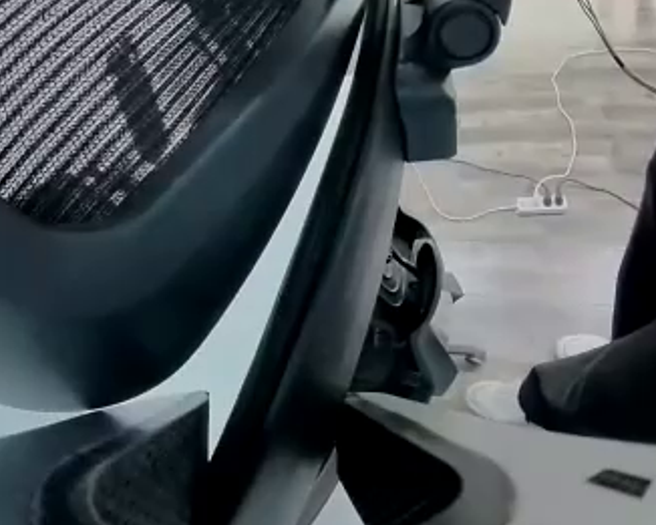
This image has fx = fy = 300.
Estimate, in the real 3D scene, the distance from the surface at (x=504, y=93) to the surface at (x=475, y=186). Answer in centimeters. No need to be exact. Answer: 55 cm.
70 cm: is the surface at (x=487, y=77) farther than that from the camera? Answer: Yes.
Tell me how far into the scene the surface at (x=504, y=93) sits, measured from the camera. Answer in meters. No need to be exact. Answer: 1.22 m.
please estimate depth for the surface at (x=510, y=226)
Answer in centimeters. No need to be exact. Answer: 101 cm.
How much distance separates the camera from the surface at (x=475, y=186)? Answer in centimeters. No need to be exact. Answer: 112 cm.
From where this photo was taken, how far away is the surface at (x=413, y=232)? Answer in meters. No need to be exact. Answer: 0.38 m.
